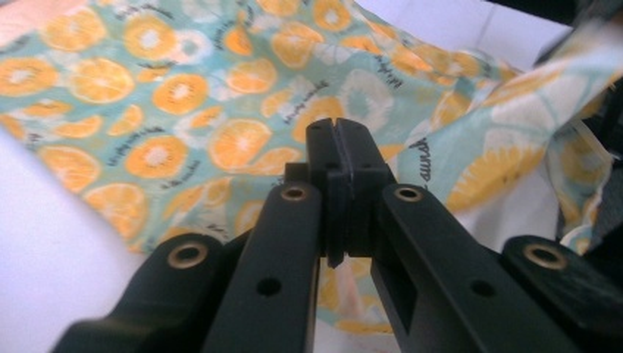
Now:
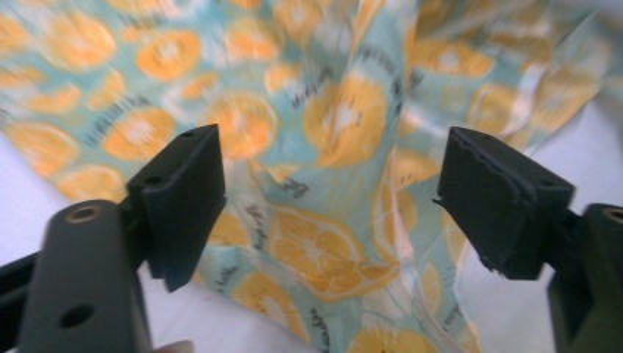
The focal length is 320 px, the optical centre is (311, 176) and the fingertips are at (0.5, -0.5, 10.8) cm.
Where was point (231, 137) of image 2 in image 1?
[235, 157]
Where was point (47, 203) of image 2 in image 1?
[72, 214]
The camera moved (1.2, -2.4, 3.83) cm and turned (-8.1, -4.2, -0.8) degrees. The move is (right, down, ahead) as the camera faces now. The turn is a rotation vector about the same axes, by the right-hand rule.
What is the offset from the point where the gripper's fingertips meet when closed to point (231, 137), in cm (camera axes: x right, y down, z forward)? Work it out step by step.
In image 1: (235, 157)
Lens distortion: small
Corrected for the turn = (235, 157) rotated by (8.1, 4.2, 0.8) degrees = (259, 111)
Parallax in x = 259 − 231 = 28 px
Pixels from centre = 259 − 311 = -52 px
Depth = (focal length × move right − pixels from centre × move ahead) ÷ parallax = (320 × 1.2 − (-52) × 3.83) ÷ 28 = (384 − (-199.16)) ÷ 28 = 583.16 ÷ 28 = 20.8 cm
Right of the camera = (x − centre x) × depth ÷ focal length = (231 − 311) × 20.8 ÷ 320 = -5.2 cm
Down from the camera = (y − centre y) × depth ÷ focal length = (137 − 176) × 20.8 ÷ 320 = -2.5 cm
From the fingertips = (right, down, depth) − fingertips = (-5.2, -2.5, 20.8) − (0.5, -0.5, 10.8) = (-5.7, -2.0, 10.0) cm
Between the fingers? no
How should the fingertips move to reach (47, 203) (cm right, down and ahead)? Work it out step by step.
In image 1: (72, 214)
Lens distortion: small
Corrected for the turn = (72, 214) rotated by (8.1, 4.2, 0.8) degrees = (108, 165)
Parallax in x = 108 − 47 = 61 px
Pixels from centre = 108 − 311 = -203 px
Depth = (focal length × move right − pixels from centre × move ahead) ÷ parallax = (320 × 1.2 − (-203) × 3.83) ÷ 61 = (384 − (-777.49)) ÷ 61 = 1161.49 ÷ 61 = 19.0 cm
Right of the camera ≈ -15.9 cm
Down from the camera ≈ 1.6 cm
From the fingertips = (right, down, depth) − fingertips = (-15.9, 1.6, 19.0) − (0.5, -0.5, 10.8) = (-16.4, 2.1, 8.2) cm
Between the fingers? no
